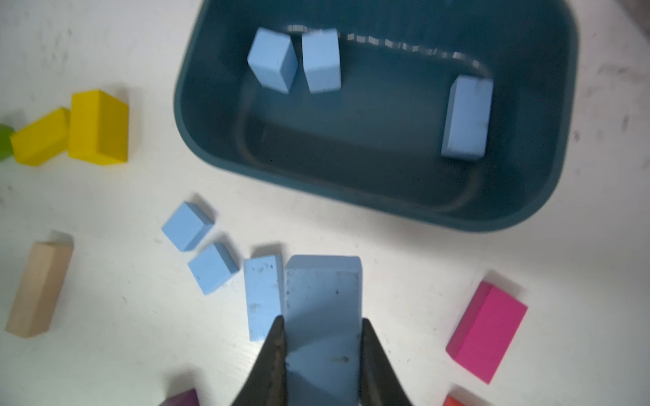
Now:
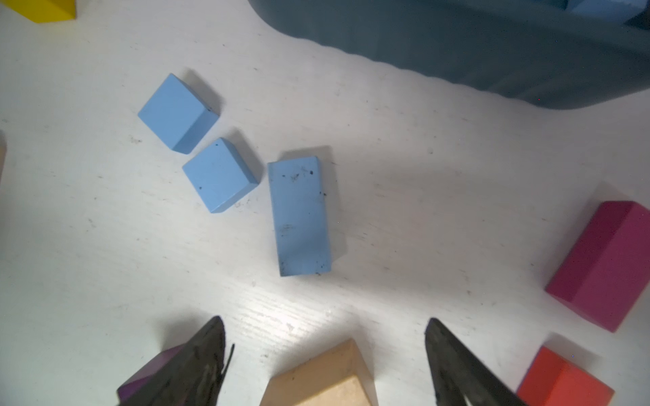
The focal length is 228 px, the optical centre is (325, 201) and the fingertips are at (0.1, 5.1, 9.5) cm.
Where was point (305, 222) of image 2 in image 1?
[267, 302]
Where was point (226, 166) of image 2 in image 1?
[215, 262]
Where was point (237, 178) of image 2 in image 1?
[222, 270]
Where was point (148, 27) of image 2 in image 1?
[171, 167]
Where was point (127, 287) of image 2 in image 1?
[145, 347]
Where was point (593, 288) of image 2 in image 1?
[469, 349]
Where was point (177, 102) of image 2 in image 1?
[186, 221]
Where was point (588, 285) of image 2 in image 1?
[466, 346]
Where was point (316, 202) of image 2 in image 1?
[274, 288]
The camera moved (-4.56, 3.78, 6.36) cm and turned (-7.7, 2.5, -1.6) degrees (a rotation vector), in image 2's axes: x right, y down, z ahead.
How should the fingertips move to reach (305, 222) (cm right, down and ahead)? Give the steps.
Match in image 1: (267, 302)
Lens distortion: small
Without the rotation = (267, 302) rotated by (7.7, -2.5, 1.6) degrees = (257, 266)
Disparity in x = 257 - 305 = -48 px
Pixels from centre = 257 - 325 = -68 px
Depth = (focal length * move right - pixels from centre * move ahead) / disparity = (228 * (-4.56) - (-68) * 6.36) / (-48) = (-1039.68 - (-432.48)) / (-48) = -607.2 / (-48) = 12.7 cm
Right of the camera = (x - centre x) * depth / focal length = (305 - 325) * 12.7 / 228 = -1.1 cm
Down from the camera = (y - centre y) * depth / focal length = (222 - 201) * 12.7 / 228 = 1.2 cm
From the fingertips = (right, down, depth) - fingertips = (-1.1, 1.2, 12.7) - (0.1, 5.1, 9.5) = (-1.2, -3.9, 3.2) cm
Is that point where the fingertips would close? no
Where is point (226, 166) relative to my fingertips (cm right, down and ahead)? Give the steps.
Match in image 1: (215, 262)
Lens distortion: small, but non-square pixels can throw off triangulation
Estimated depth: about 12.7 cm
Right of the camera: about -5.5 cm
Down from the camera: about -1.8 cm
From the fingertips = (right, down, depth) - fingertips = (-5.5, -1.8, 12.7) - (0.1, 5.1, 9.5) = (-5.6, -6.9, 3.2) cm
Is that point where the fingertips would close? no
